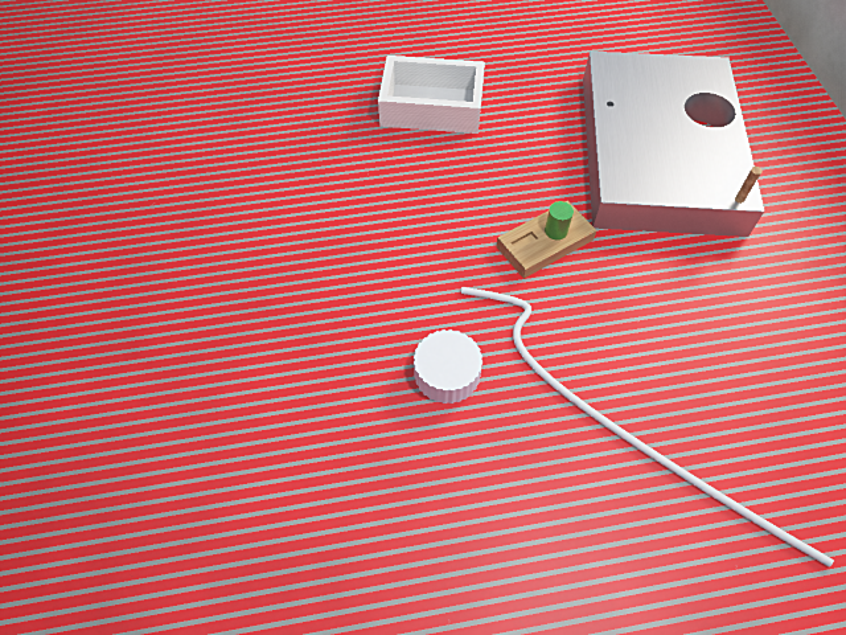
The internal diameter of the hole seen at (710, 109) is 4.9 cm.
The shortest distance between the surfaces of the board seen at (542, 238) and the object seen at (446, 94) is 12.5 cm.
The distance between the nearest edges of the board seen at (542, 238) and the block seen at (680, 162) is 0.8 cm.
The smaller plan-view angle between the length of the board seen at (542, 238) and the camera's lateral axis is 33 degrees.
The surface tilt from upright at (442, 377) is 90 degrees.
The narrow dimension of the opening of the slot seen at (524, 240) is 1.0 cm.
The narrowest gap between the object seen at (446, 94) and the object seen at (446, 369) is 24.5 cm.
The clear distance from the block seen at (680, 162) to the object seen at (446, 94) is 10.6 cm.
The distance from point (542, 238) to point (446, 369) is 16.0 cm.
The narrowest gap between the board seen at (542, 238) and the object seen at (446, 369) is 8.8 cm.
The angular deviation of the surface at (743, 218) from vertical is 0 degrees.
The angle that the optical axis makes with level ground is 59 degrees.
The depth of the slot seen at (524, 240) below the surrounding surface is 0.4 cm.
